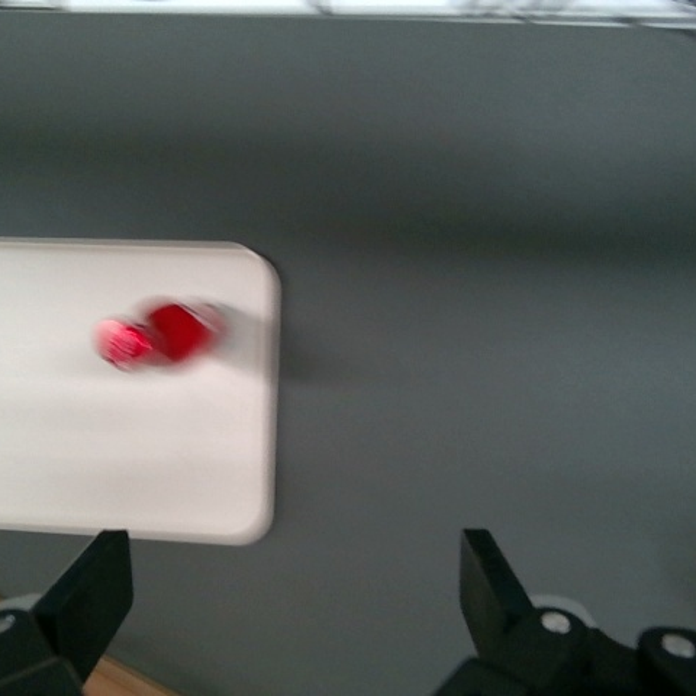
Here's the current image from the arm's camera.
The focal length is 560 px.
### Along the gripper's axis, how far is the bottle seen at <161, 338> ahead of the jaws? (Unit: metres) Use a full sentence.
For the fingertips to be even with the bottle seen at <161, 338>, the arm must advance 0.290 m.

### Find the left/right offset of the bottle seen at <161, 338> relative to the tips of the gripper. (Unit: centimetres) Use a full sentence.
Seen from the wrist camera, the bottle seen at <161, 338> is offset from the fingertips by 12.0 cm to the left.

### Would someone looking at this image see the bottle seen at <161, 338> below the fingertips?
No.

